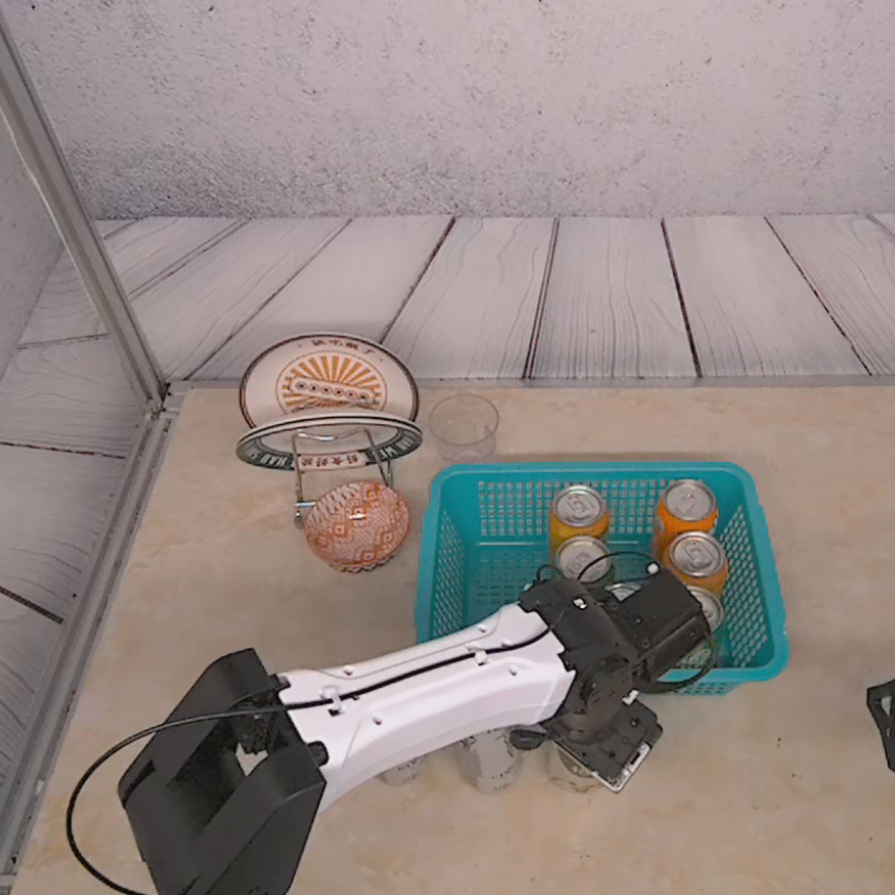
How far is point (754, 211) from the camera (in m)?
1.07
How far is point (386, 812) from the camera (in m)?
0.88
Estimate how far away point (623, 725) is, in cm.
74.7
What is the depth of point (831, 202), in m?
1.06
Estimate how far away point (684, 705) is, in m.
0.93
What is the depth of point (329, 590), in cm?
102.6
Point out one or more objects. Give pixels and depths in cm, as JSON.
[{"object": "metal wire plate rack", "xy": [294, 450], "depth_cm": 102.1}, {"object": "upright plate with sunburst", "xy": [309, 373], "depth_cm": 103.1}, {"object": "green rimmed flat plate", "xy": [313, 441], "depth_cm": 100.9}, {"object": "clear drinking glass", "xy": [465, 424], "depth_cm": 113.5}, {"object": "orange patterned bowl", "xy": [357, 527], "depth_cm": 107.5}]
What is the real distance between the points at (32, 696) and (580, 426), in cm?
69.7
